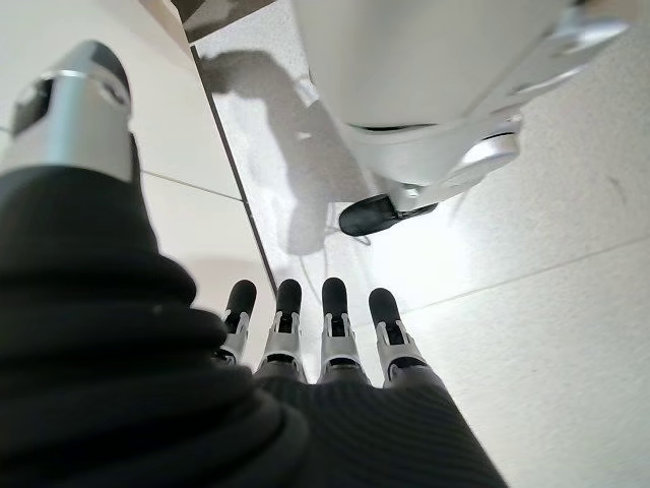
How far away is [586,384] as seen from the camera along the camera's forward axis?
495 mm

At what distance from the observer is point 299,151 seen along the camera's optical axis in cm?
58.3

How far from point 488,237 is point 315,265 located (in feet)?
1.00

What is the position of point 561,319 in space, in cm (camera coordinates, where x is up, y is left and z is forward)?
(-12.5, -43.9, 50.4)

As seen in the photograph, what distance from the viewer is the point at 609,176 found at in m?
0.49

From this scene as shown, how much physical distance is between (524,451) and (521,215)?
1.343ft

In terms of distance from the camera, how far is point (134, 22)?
384mm

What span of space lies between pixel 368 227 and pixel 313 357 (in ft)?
0.88

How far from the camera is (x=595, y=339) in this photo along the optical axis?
49.4cm

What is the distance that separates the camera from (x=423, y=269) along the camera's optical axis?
0.54 metres

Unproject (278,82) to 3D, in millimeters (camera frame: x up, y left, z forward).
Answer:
(316, 40, 590)

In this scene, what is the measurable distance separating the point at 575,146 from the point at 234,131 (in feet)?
1.99

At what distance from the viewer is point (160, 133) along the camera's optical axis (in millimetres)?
355

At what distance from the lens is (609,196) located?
49.3 cm

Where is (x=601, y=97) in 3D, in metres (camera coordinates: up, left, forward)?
(0.249, -0.508, 0.496)

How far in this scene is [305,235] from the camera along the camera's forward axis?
22.88 inches

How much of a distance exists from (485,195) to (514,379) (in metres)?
0.32

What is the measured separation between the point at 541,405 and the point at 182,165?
0.68 meters
